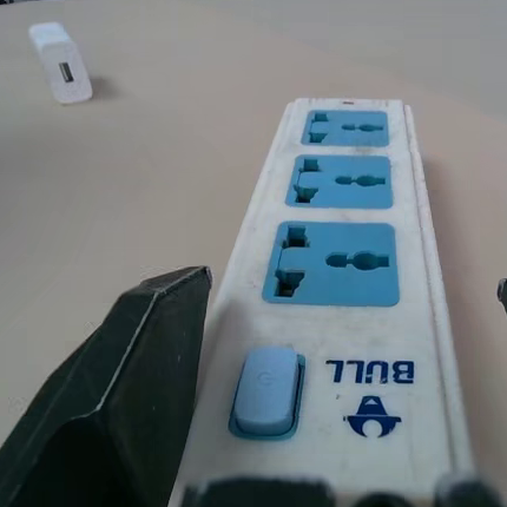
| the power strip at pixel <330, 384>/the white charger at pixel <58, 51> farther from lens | white charger |
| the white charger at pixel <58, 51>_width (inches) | 0.9 |
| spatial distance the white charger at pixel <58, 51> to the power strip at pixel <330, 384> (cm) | 29.0 |
